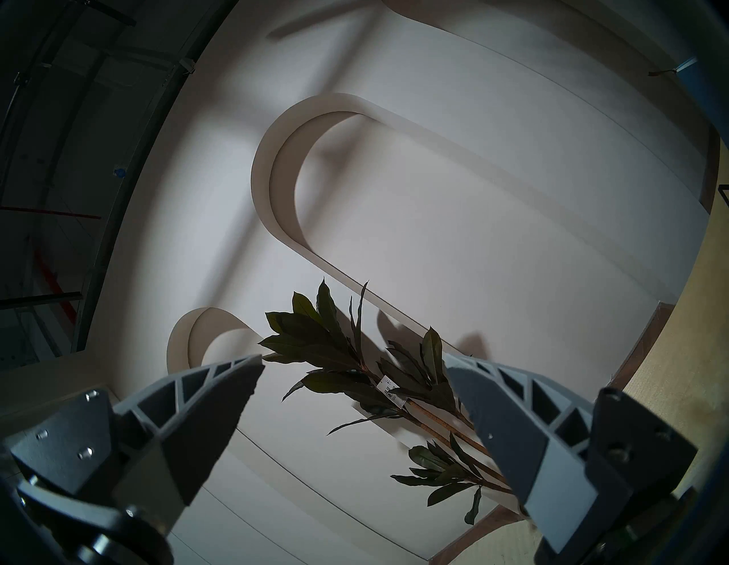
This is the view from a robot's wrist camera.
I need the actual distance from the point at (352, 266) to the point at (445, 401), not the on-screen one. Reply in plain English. It comes to 800mm.
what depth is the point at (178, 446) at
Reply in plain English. The camera is 80mm from the point at (178, 446).
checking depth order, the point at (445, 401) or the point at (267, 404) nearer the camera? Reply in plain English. The point at (445, 401), by the look of it.
